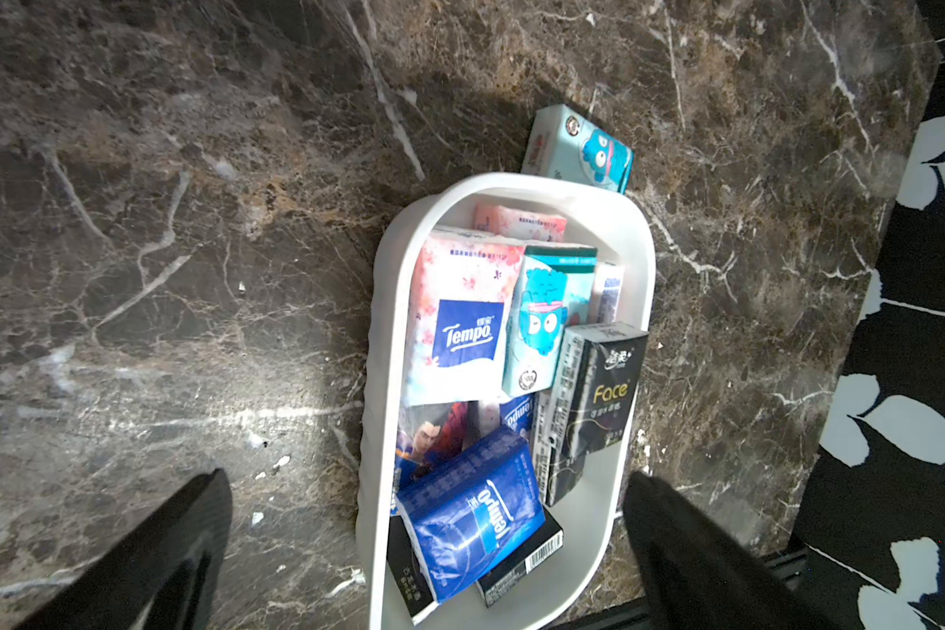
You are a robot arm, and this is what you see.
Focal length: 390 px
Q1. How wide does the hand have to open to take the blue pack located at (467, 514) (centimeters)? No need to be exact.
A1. approximately 7 cm

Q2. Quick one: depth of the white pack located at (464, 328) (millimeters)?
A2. approximately 173 mm

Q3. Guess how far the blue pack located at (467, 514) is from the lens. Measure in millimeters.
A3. approximately 195 mm

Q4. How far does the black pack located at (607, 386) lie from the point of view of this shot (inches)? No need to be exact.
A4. approximately 8 in

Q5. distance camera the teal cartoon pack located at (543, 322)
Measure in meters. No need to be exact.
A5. approximately 0.19 m

